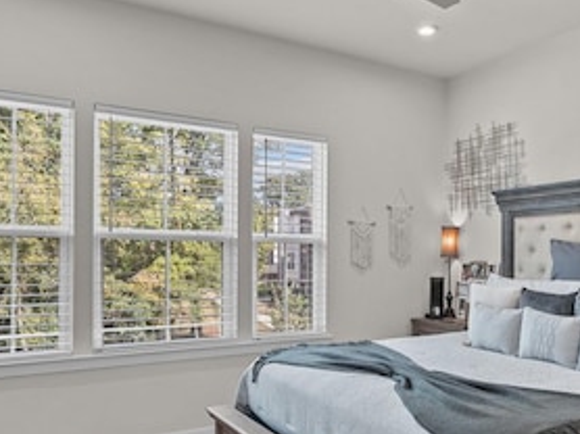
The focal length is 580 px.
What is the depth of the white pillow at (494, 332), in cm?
315.0
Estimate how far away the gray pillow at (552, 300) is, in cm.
306.1
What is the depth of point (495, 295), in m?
3.502
